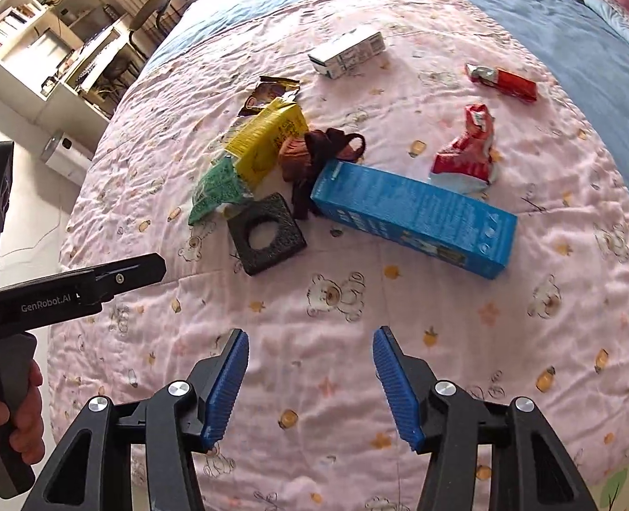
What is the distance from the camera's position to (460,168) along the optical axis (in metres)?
0.240

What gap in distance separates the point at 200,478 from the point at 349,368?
22.2cm

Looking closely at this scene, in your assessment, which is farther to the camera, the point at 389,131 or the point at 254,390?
the point at 389,131

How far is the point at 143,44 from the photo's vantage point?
1261 mm

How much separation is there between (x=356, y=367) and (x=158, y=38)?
232.5 cm

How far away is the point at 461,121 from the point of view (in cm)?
27.5

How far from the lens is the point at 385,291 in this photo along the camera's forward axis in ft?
0.813

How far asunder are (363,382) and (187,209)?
0.302 metres

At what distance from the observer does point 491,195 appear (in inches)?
9.38

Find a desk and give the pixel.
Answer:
(97, 58)

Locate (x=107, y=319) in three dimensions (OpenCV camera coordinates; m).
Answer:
(-0.315, 0.095, 0.343)

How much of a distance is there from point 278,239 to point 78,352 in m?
0.410

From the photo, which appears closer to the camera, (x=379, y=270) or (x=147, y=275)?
(x=147, y=275)

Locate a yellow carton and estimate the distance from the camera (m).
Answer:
(270, 138), 0.306 m

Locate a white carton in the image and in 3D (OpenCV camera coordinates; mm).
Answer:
(349,52), at (53, -299, 342)

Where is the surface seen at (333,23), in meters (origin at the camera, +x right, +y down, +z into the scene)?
(0.043, -0.473, 0.439)

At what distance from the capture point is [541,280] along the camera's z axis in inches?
7.79

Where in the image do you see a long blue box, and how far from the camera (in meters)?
(416, 217), 0.213 meters

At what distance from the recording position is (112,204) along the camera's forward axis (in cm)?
43.5

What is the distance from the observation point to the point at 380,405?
0.214 metres

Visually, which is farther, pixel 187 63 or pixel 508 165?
pixel 187 63
